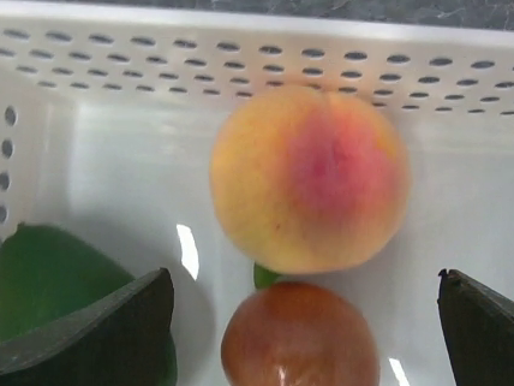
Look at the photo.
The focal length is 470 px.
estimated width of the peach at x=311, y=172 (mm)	74
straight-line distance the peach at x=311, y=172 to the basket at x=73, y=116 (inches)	5.6
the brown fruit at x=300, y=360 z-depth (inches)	6.8
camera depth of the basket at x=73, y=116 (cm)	23.0
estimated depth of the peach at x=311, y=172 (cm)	15.9
